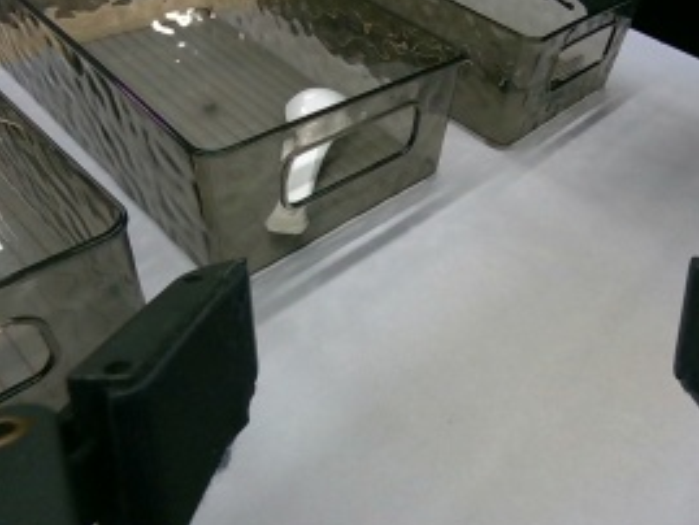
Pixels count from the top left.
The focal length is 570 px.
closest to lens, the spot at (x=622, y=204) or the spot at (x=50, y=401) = spot at (x=50, y=401)
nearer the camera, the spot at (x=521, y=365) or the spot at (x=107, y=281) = spot at (x=107, y=281)
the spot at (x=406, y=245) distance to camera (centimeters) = 29.3
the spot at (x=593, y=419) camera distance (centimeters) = 22.9
